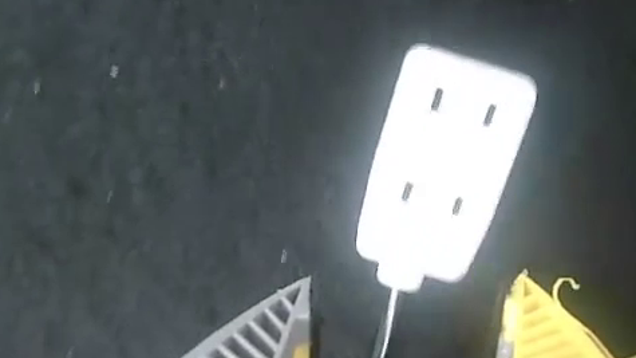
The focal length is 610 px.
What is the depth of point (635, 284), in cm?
16.6
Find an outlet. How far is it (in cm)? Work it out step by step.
Position in the image: (445, 172)
Opposite edges: (403, 291), (475, 61)
Size in the image = √((475 − 403)² + (291 − 61)²) = 241 px
Physical size ≈ 6.3 cm
Distance from the camera = focal length × physical size ÷ size in the image = 610 × 6.3 ÷ 241 = 15.9 cm
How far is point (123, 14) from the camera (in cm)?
15.0
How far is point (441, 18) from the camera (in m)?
0.15
